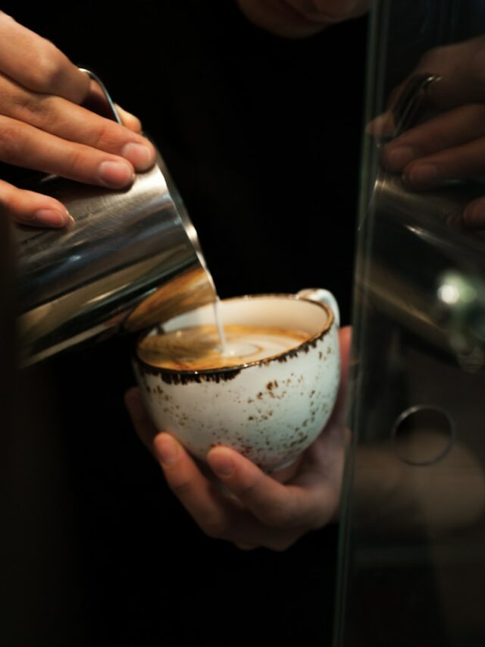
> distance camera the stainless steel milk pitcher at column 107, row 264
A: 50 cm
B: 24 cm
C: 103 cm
A
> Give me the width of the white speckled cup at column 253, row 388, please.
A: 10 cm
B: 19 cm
A
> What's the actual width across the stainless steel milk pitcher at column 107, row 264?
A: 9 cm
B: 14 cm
A
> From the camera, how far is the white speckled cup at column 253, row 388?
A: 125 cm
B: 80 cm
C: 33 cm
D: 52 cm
D
